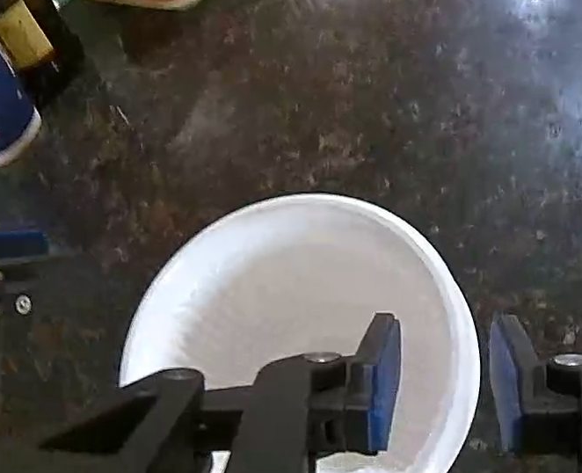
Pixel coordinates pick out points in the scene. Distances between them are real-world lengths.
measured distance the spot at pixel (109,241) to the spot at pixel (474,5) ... 284 millimetres.
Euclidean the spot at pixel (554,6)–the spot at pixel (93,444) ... 396 millimetres.
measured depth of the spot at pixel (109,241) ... 405 millimetres.
